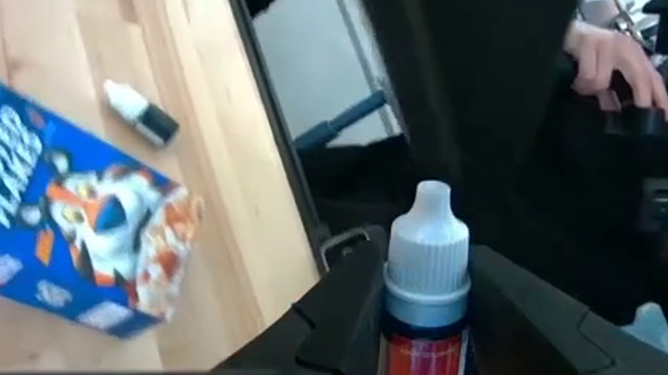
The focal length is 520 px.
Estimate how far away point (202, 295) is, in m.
0.311
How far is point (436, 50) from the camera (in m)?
0.077
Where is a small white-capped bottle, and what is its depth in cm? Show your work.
Pixel: (144, 116)
Endpoints: (103, 86), (172, 138)
Span in pixels = √((172 − 103)² + (138 − 86)²) = 86 px
Actual span ≈ 4.9 cm
Distance = focal length × actual span / span in pixels = 520 × 4.9 / 86 = 29.6 cm
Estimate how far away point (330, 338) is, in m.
0.066
